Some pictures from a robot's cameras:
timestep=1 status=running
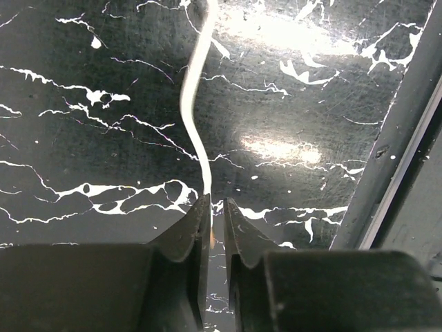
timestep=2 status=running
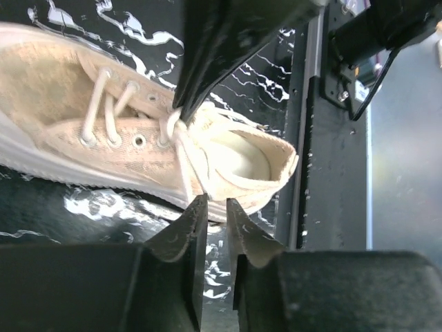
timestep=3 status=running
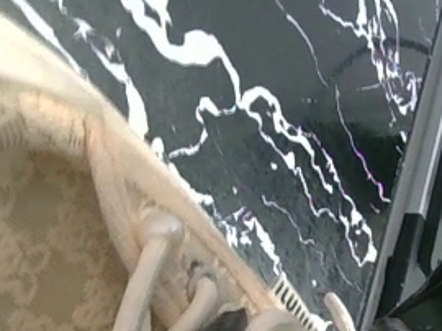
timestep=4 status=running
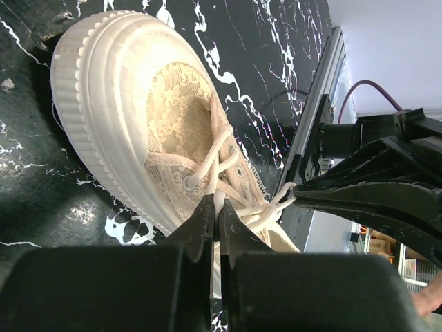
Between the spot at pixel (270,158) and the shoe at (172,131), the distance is 22 cm.
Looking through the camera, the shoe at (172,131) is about 17 cm away.
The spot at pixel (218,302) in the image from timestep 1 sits 24 cm from the camera.
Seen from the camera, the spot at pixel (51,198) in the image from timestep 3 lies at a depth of 14 cm.
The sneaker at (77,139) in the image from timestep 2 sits 16 cm from the camera.
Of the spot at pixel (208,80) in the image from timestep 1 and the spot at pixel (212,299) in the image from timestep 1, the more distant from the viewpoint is the spot at pixel (212,299) in the image from timestep 1.
